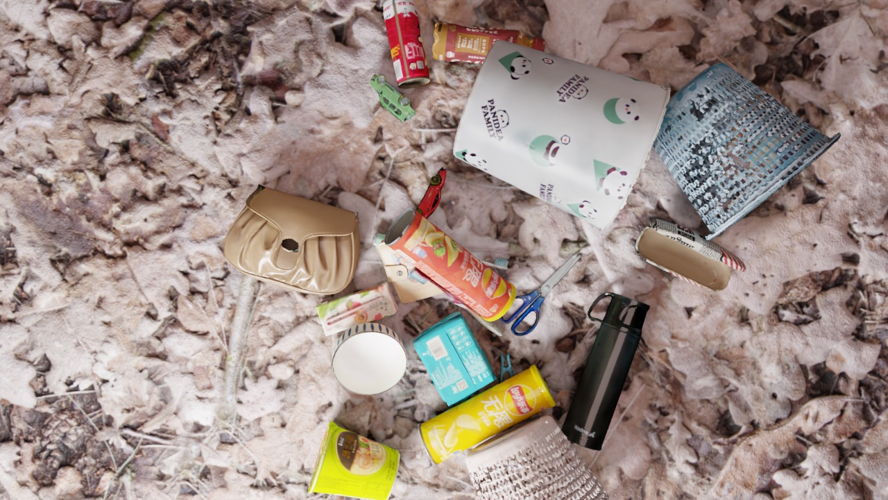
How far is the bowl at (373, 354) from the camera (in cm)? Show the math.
Opposite edges: (331, 358), (406, 358)
True span parallel to the image plane: about 11.9 cm
Span in the image = 406 - 331 = 75 px
Focal length: about 640 px
Distance = focal length * true span / span in the image = 640 * 11.9 / 75 = 101.5 cm
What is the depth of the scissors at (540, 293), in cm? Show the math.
Opposite edges: (578, 251), (515, 335)
True span parallel to the image plane: about 17.1 cm
Span in the image = sqrt((578 - 515)^2 + (335 - 251)^2) = 105 px
Distance = focal length * true span / span in the image = 640 * 17.1 / 105 = 104.2 cm
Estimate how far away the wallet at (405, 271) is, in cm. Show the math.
Opposite edges: (376, 237), (442, 294)
True span parallel to the image plane: about 14.0 cm
Span in the image = sqrt((442 - 376)^2 + (294 - 237)^2) = 87 px
Distance = focal length * true span / span in the image = 640 * 14.0 / 87 = 103.0 cm
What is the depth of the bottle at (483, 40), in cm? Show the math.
Opposite edges: (434, 39), (544, 50)
True span parallel to the image plane: about 17.6 cm
Span in the image = sqrt((544 - 434)^2 + (50 - 39)^2) = 111 px
Distance = focal length * true span / span in the image = 640 * 17.6 / 111 = 101.5 cm
